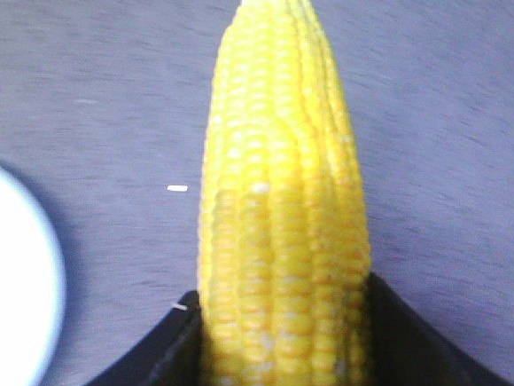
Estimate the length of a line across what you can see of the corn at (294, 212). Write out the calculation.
True size ≈ 4.1 cm
Endpoints: (200, 214), (364, 211)
Size in pixels = √((364 - 200)² + (214 - 211)²) = 164 px
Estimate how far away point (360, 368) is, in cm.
8.0
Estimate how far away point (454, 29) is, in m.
0.332
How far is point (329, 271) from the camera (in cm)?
9.4
